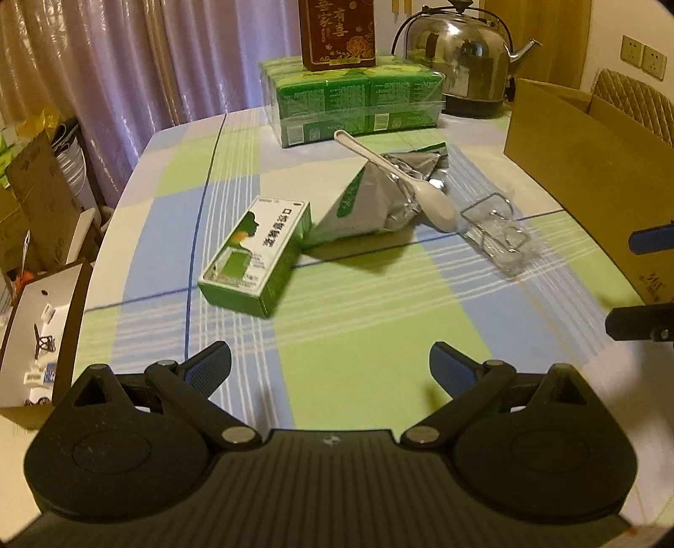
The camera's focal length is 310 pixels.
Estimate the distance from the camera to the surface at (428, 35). Approximately 42.7cm
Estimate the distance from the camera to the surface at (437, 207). Approximately 26.9cm
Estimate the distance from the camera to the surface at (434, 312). Approximately 22.7cm
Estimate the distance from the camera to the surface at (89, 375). Approximately 7.0cm
